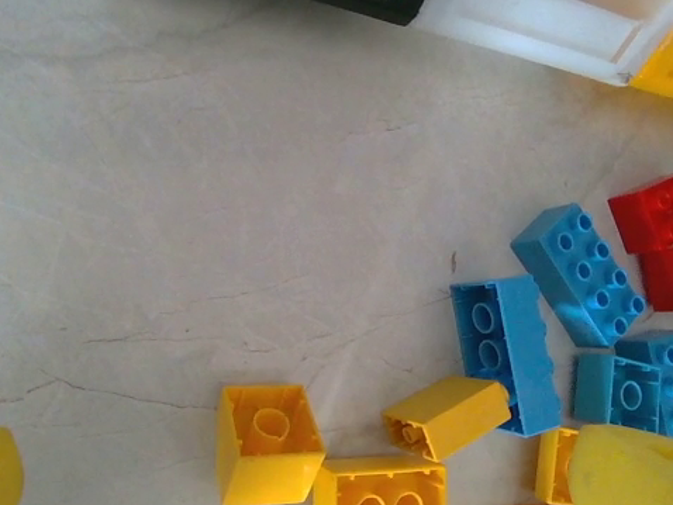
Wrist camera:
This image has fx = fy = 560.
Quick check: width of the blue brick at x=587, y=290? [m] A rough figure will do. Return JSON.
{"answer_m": 0.03}
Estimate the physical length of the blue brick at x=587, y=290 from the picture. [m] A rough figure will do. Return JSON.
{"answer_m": 0.07}
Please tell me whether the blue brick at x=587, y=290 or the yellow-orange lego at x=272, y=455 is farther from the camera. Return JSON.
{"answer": "blue brick"}
